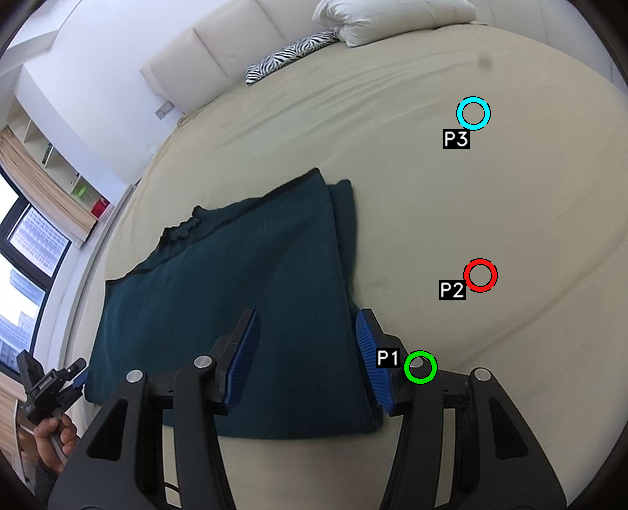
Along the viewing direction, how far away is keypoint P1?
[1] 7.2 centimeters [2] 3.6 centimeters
[1] 7.2 centimeters
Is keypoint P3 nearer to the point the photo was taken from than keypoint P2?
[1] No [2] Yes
[1] No
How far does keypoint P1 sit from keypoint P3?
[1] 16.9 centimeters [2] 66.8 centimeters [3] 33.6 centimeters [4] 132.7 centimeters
[3] 33.6 centimeters
